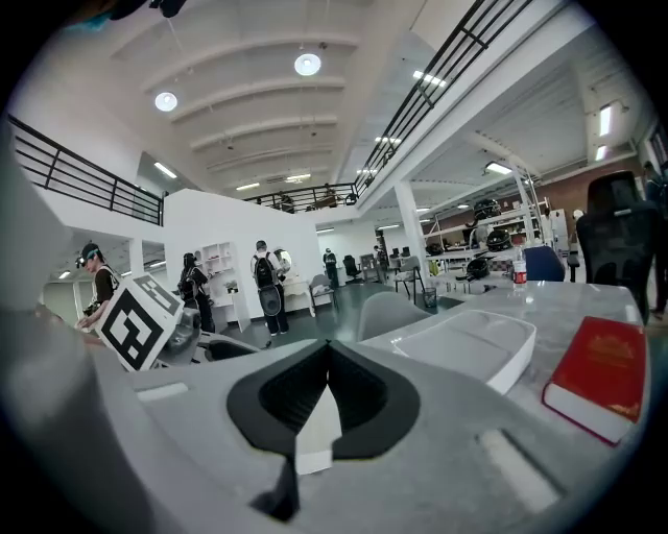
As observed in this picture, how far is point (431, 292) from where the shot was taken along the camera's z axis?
2.228 m

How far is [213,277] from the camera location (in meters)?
3.108

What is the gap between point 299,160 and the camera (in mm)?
6653

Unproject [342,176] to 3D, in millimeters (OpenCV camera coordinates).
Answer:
(586, -4322, 7287)

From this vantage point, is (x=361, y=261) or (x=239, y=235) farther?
(x=361, y=261)

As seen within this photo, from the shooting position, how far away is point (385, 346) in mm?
436

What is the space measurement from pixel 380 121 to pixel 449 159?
3.368 m

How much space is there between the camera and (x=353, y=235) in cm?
580.1

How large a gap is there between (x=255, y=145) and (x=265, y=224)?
14.606ft

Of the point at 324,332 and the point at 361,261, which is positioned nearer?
the point at 324,332

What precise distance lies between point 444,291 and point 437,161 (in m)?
2.763

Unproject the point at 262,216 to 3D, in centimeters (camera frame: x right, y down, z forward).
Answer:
(-158.5, -108.7, 340.8)

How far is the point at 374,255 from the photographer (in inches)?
232.48

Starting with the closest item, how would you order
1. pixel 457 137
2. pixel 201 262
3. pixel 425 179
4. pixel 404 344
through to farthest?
pixel 404 344
pixel 457 137
pixel 201 262
pixel 425 179

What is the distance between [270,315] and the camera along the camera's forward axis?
7.921ft

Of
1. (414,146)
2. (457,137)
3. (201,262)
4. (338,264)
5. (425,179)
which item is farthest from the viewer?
(338,264)

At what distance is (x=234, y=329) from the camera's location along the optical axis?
2.961 m

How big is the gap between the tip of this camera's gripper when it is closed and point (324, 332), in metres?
2.461

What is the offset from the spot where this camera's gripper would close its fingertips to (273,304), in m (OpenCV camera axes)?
(-0.910, 0.602, 2.306)

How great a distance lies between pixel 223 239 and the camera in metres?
3.202

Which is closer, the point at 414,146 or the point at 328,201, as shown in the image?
the point at 414,146

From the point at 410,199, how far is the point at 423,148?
1.063 m

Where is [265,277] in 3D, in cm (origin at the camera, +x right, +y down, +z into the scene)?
(-102.5, 23.0, 236.4)

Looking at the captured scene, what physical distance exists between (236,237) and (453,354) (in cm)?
393.6

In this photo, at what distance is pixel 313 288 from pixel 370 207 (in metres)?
3.030

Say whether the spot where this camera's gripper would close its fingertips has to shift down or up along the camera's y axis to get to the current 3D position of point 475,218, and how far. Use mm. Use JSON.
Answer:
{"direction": "up", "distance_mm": 640}

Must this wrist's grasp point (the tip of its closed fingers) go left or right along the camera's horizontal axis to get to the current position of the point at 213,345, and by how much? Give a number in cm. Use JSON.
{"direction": "left", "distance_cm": 14.4}
